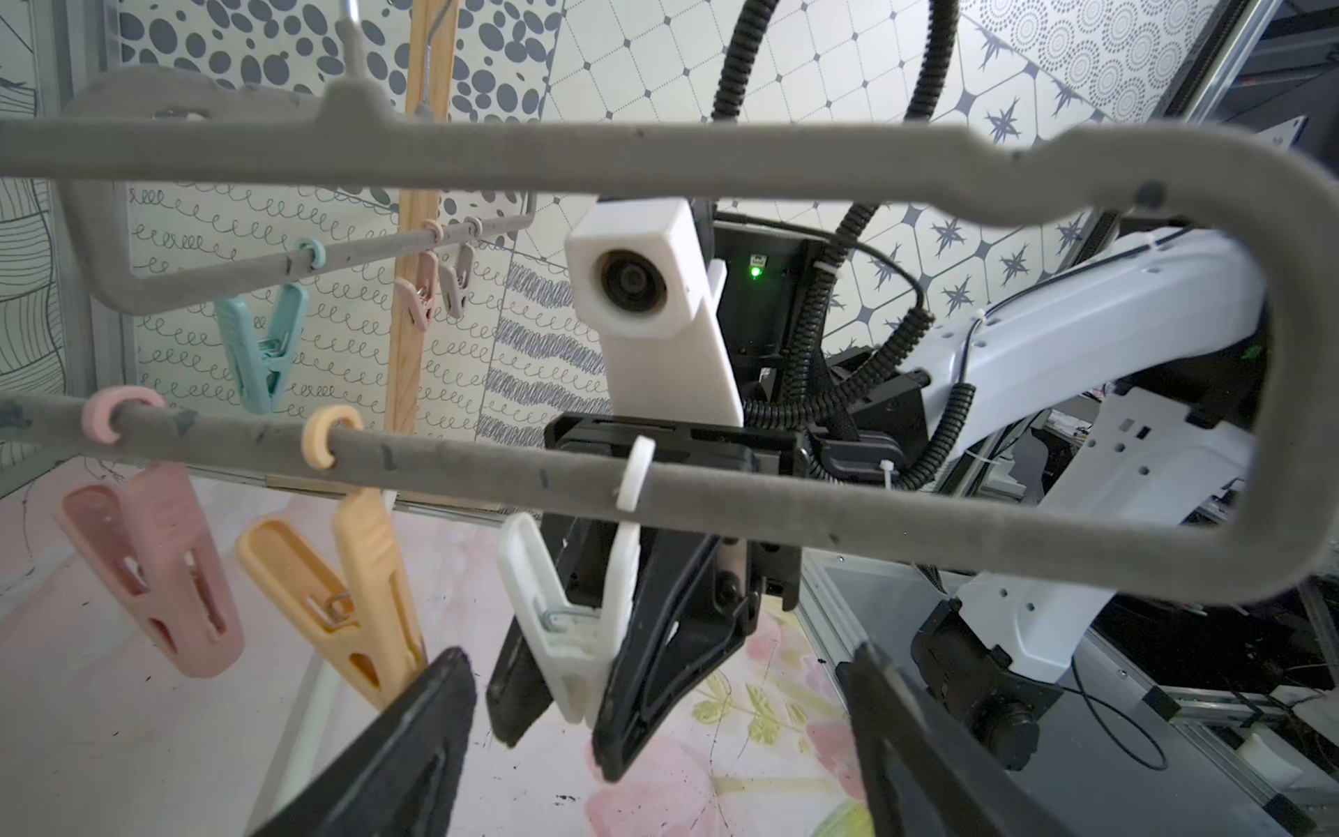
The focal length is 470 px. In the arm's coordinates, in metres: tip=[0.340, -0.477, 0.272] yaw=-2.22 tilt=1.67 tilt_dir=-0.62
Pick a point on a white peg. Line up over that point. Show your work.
White peg: pixel (565, 653)
Going straight down, the gripper lands at: (638, 733)
Error right in the image ≈ -0.020 m
Error up in the image ≈ 0.013 m
Image right, in the arm's axes = (cos(yaw), sin(yaw)) = (cos(-2.22), sin(-2.22)) = (-0.605, -0.797)
Image up, in the arm's axes = (-sin(yaw), cos(yaw)) = (0.797, -0.605)
Move = error right × image right + error up × image up = -0.020 × (-0.605, -0.797) + 0.013 × (0.797, -0.605) = (0.022, 0.008) m
Goal = tip + move = (0.340, -0.477) + (0.022, 0.008) = (0.362, -0.469) m
Distance to move = √(0.022² + 0.008²) = 0.023 m
Lined up to begin with (within 0.02 m)? 0.023 ≥ 0.02, so no
